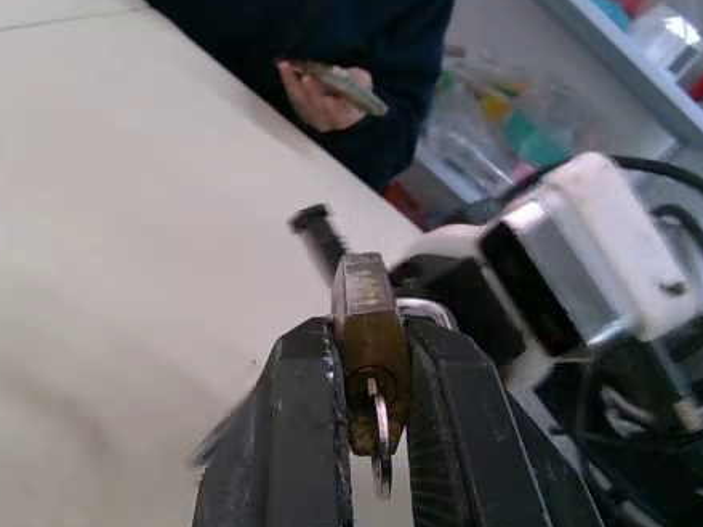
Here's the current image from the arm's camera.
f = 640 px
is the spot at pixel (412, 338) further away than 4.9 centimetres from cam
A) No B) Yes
B) Yes
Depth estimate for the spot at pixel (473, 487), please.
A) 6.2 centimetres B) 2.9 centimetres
A) 6.2 centimetres
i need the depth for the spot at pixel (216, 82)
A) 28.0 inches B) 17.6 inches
A) 28.0 inches
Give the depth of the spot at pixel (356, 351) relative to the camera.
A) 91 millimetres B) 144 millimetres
A) 91 millimetres
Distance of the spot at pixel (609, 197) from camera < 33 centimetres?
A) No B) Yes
B) Yes
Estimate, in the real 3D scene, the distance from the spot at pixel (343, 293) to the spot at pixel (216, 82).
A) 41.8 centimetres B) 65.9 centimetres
B) 65.9 centimetres
